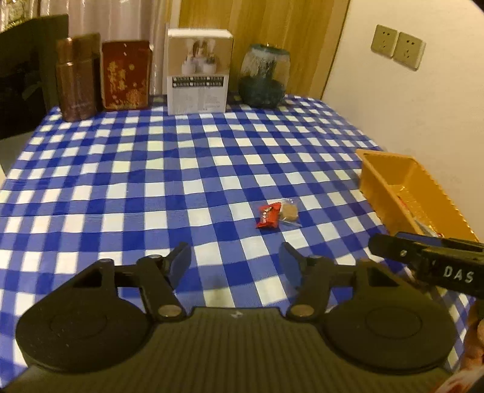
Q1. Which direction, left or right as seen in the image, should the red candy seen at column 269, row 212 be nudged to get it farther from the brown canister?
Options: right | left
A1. right

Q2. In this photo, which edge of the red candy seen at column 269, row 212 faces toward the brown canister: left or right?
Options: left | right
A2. left

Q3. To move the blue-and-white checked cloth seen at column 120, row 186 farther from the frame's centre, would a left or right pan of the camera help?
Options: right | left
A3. right

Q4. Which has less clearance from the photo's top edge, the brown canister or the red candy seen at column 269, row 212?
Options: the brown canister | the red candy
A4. the brown canister

